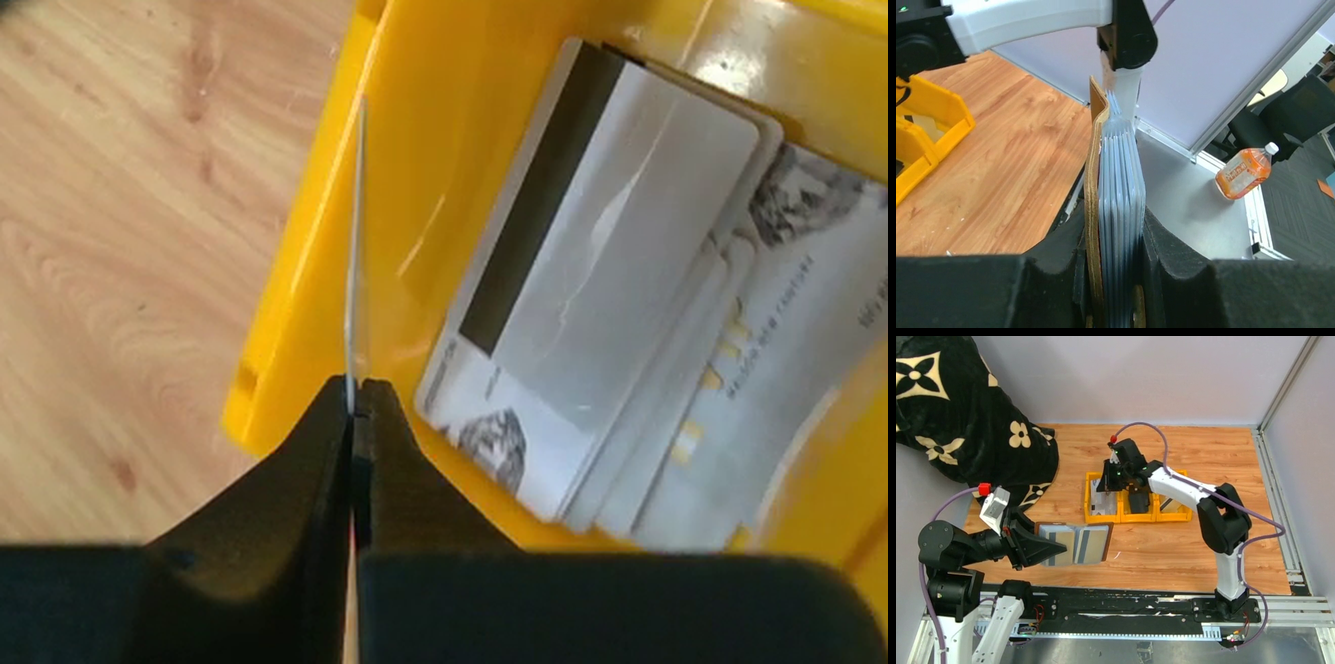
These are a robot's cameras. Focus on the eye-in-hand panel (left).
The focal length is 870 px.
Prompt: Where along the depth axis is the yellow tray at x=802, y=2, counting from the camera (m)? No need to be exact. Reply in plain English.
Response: In this image, the depth of the yellow tray at x=802, y=2 is roughly 0.12 m.

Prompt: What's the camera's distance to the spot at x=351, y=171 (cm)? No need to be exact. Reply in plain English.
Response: The spot at x=351, y=171 has a depth from the camera of 17 cm.

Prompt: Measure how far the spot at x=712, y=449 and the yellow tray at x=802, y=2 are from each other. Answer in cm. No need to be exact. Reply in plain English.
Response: Between the spot at x=712, y=449 and the yellow tray at x=802, y=2, the distance is 12 cm.

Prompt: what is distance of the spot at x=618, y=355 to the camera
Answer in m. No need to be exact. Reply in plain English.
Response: In this image, the depth of the spot at x=618, y=355 is roughly 0.22 m.

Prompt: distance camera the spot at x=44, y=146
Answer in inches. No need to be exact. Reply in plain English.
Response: The range from the camera to the spot at x=44, y=146 is 14 in.

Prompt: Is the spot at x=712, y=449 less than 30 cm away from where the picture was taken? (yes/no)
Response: Yes.

